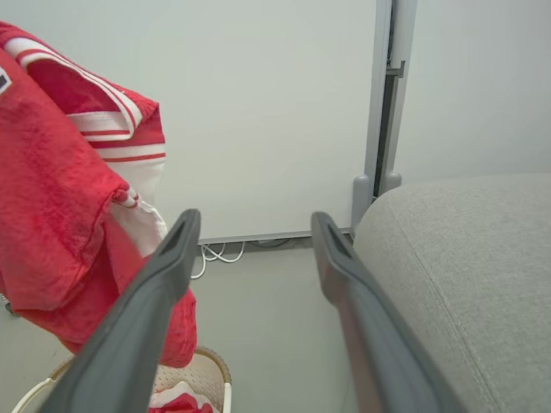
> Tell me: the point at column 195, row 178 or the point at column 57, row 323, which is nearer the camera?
The point at column 57, row 323.
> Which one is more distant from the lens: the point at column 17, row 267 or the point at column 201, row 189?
The point at column 201, row 189.
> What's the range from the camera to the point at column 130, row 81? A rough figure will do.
59 cm.
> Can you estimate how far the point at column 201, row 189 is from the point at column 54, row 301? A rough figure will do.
58 cm.
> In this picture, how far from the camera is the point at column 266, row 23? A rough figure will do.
55 cm.
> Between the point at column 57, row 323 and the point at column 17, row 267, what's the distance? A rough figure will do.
5 cm.
